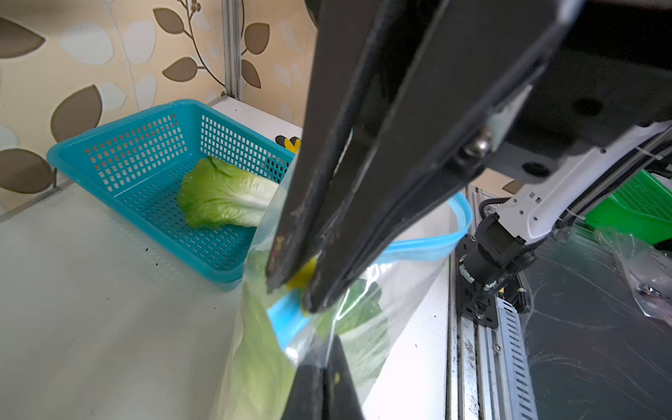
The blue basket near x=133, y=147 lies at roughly 18 in from the camera.
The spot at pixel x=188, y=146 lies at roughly 22 in from the camera.
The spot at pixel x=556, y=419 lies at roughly 15 in from the camera.
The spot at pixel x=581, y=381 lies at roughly 17 in from the camera.
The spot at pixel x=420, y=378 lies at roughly 15 in from the camera.
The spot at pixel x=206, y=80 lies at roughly 28 in from the camera.
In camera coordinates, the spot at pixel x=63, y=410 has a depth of 11 in.
